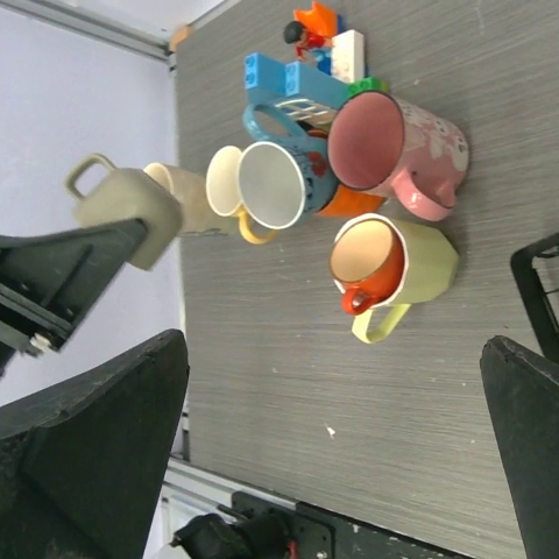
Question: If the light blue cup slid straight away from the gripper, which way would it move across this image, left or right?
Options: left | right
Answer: left

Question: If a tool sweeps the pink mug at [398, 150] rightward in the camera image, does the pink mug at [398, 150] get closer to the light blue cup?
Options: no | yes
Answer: no

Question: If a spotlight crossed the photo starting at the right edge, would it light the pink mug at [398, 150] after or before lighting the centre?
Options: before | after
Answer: before

